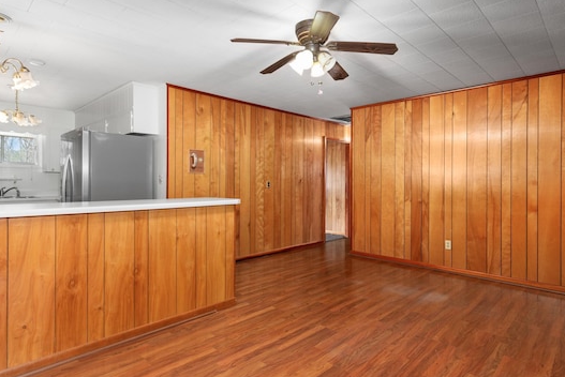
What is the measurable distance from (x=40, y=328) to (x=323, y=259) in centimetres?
360

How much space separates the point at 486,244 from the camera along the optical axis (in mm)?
3939

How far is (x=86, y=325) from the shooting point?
231cm

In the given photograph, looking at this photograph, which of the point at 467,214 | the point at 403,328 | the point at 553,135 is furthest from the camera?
the point at 467,214

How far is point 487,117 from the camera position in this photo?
389 centimetres

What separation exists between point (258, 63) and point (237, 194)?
86.5 inches

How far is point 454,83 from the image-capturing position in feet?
12.5

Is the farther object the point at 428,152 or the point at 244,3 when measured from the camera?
the point at 428,152

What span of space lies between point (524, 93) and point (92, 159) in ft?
16.6

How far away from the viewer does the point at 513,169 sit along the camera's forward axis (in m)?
3.71

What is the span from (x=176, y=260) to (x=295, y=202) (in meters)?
3.25

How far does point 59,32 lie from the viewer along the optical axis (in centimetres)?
267

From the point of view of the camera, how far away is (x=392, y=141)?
15.7 feet

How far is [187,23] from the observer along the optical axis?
2477 millimetres

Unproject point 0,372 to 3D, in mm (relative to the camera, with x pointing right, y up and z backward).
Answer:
(-1669, -1091, -2008)

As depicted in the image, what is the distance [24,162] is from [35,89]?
1.72m

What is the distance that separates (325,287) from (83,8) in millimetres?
3369

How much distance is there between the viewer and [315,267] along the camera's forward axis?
4.55 metres

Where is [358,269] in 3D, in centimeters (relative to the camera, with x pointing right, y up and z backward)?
(107, -113, -442)

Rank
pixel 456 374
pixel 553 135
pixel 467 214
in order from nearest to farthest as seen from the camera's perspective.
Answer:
pixel 456 374
pixel 553 135
pixel 467 214

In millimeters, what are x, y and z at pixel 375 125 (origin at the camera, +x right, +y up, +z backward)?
(1502, 1005, -4995)

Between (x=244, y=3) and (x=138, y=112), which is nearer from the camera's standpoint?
(x=244, y=3)

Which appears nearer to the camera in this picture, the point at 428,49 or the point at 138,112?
the point at 428,49
